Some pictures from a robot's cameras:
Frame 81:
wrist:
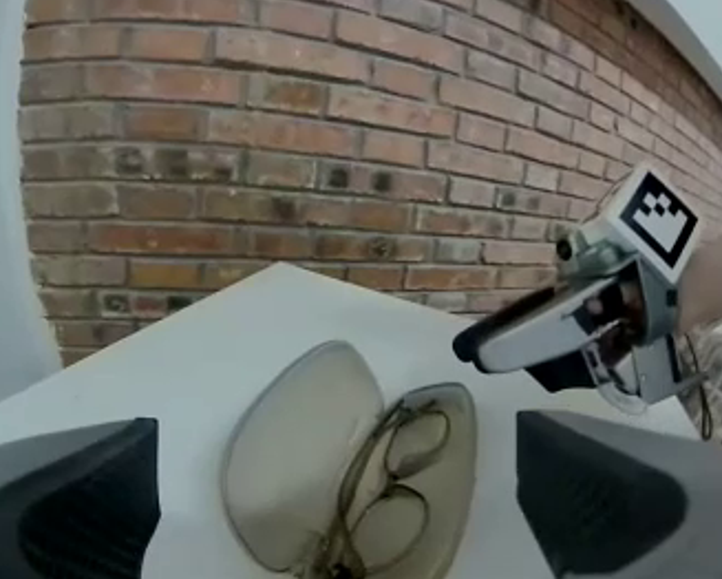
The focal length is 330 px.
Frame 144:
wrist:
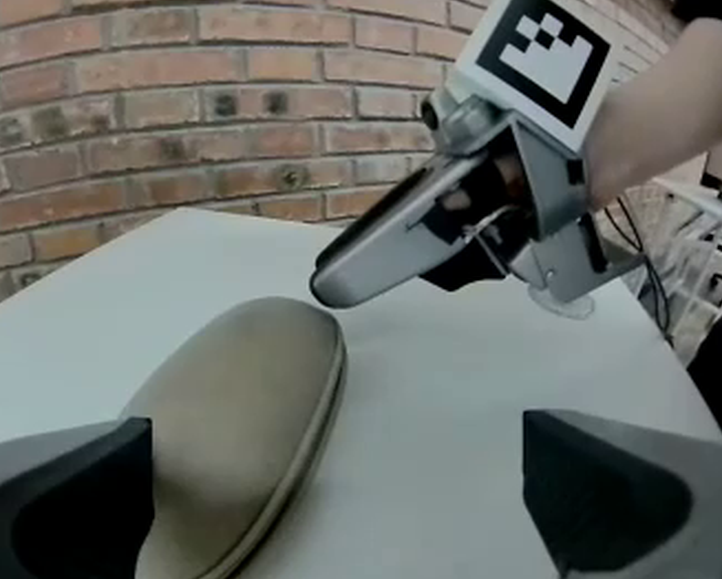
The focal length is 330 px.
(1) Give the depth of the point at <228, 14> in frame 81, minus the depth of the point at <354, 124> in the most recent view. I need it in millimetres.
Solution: -164
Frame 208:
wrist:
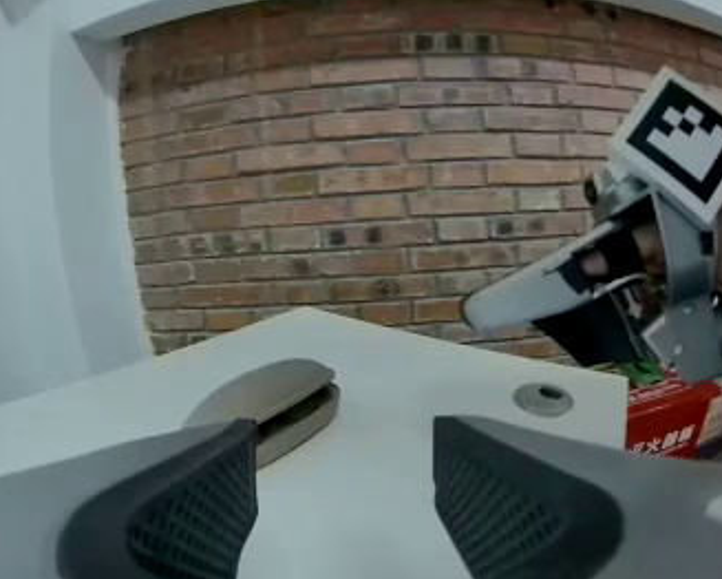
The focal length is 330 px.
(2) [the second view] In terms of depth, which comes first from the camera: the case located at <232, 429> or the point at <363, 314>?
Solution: case located at <232, 429>
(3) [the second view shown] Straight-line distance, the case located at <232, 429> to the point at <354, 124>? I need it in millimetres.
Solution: 530
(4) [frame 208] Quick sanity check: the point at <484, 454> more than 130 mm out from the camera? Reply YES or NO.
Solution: NO
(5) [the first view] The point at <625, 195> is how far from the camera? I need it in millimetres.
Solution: 181
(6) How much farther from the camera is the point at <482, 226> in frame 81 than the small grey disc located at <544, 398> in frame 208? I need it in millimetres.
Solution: 306
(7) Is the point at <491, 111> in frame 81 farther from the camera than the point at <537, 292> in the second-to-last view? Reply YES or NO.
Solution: YES
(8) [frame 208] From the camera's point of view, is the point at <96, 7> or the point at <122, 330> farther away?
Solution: point at <122, 330>
